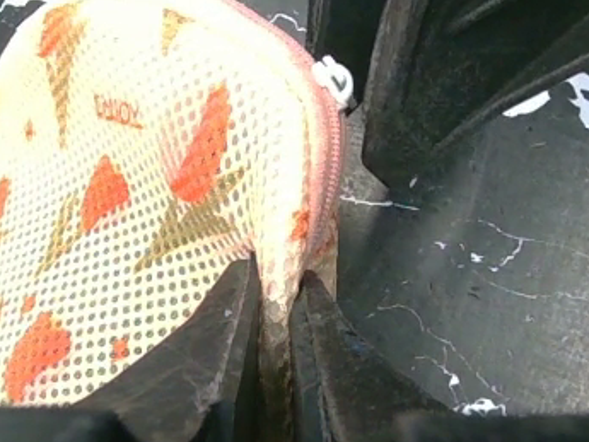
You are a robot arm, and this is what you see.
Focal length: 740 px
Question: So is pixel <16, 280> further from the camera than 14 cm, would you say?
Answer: yes

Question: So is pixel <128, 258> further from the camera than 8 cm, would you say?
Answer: yes

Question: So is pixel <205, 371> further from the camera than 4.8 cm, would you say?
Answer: yes

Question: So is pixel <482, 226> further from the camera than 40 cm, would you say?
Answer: no

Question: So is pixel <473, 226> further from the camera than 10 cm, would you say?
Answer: yes

